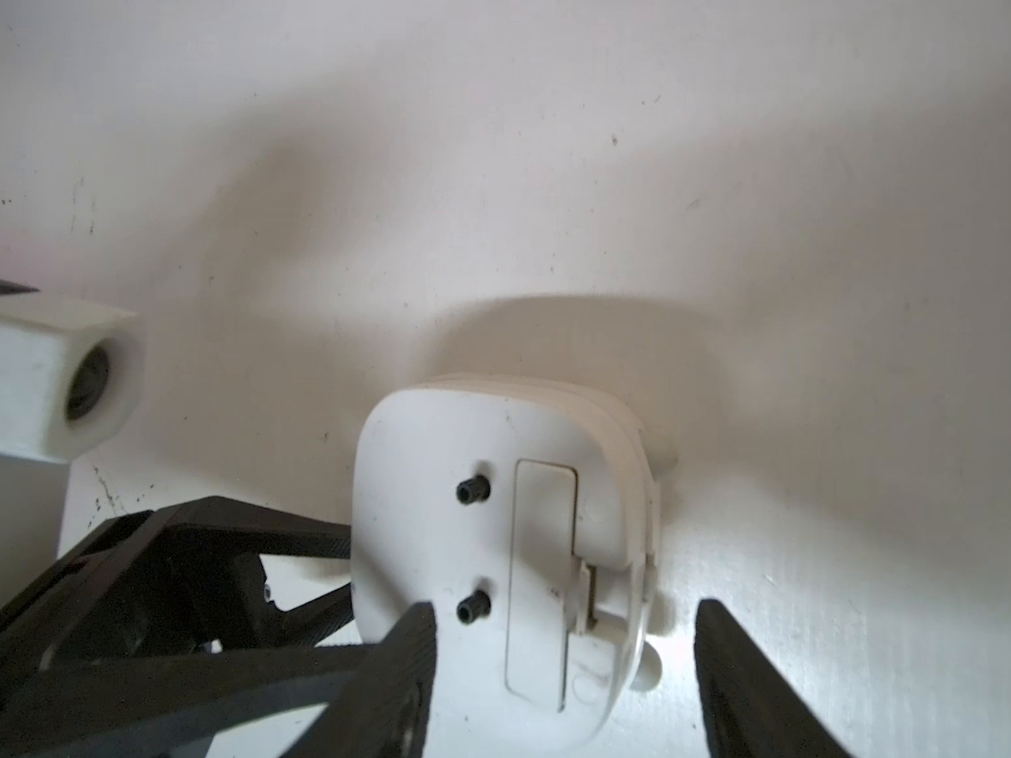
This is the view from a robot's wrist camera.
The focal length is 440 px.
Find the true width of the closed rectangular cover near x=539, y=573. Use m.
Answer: 0.017 m
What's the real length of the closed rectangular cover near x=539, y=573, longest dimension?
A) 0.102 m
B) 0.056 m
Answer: B)
